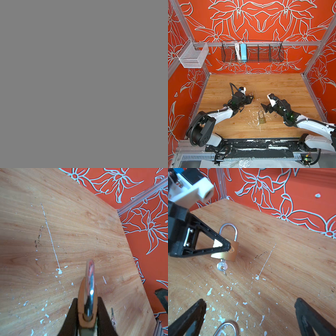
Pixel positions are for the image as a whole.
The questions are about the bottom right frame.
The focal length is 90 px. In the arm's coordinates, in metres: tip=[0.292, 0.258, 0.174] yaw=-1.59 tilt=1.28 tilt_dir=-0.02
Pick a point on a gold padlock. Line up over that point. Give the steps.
Gold padlock: pixel (231, 253)
Going straight down, the gripper lands at: (250, 330)
Gap right in the picture ≈ -0.036 m
Gap up in the picture ≈ 0.096 m
Picture right, in the arm's axes = (cos(yaw), sin(yaw)) = (cos(-1.59), sin(-1.59)) = (-0.019, -1.000)
Picture up, in the arm's axes = (-sin(yaw), cos(yaw)) = (1.000, -0.019)
Move = gap right × picture right + gap up × picture up = -0.036 × (-0.019, -1.000) + 0.096 × (1.000, -0.019) = (0.097, 0.034) m
Goal = tip + move = (0.292, 0.258) + (0.097, 0.034) = (0.389, 0.292) m
Length of the move = √(0.097² + 0.034²) = 0.103 m
Lined up before moving (within 0.02 m)? 0.103 ≥ 0.02, so no
